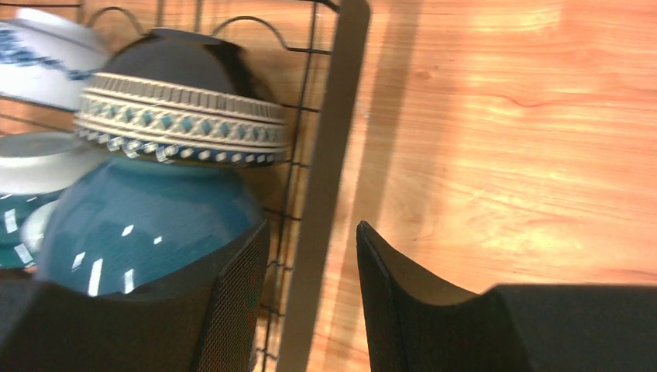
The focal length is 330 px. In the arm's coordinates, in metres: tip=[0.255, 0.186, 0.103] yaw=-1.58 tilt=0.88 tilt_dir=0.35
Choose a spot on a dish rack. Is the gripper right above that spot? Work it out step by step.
Dish rack: pixel (302, 36)
Going straight down, the gripper lands at: (365, 206)
Offset right in the image ≈ -0.044 m
Offset up in the image ≈ 0.117 m
Image right, in the arm's axes = (cos(yaw), sin(yaw)) = (cos(-1.58), sin(-1.58)) = (-0.009, -1.000)
Image up, in the arm's axes = (-sin(yaw), cos(yaw)) = (1.000, -0.009)
Move = offset right · image right + offset up · image up = -0.044 · (-0.009, -1.000) + 0.117 · (1.000, -0.009) = (0.117, 0.043) m
New position = tip + move = (0.255, 0.186) + (0.117, 0.043) = (0.372, 0.229) m
Distance to move = √(0.117² + 0.043²) = 0.125 m
Lined up (within 0.02 m)? 0.125 ≥ 0.02, so no
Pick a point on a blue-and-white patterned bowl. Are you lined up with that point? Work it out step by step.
Blue-and-white patterned bowl: pixel (53, 53)
Going straight down, the gripper lands at: (365, 206)
Offset right in the image ≈ -0.163 m
Offset up in the image ≈ 0.093 m
Image right, in the arm's axes = (cos(yaw), sin(yaw)) = (cos(-1.58), sin(-1.58)) = (-0.009, -1.000)
Image up, in the arm's axes = (-sin(yaw), cos(yaw)) = (1.000, -0.009)
Move = offset right · image right + offset up · image up = -0.163 · (-0.009, -1.000) + 0.093 · (1.000, -0.009) = (0.094, 0.162) m
New position = tip + move = (0.255, 0.186) + (0.094, 0.162) = (0.349, 0.348) m
Distance to move = √(0.094² + 0.162²) = 0.187 m
Lined up (within 0.02 m)? 0.187 ≥ 0.02, so no
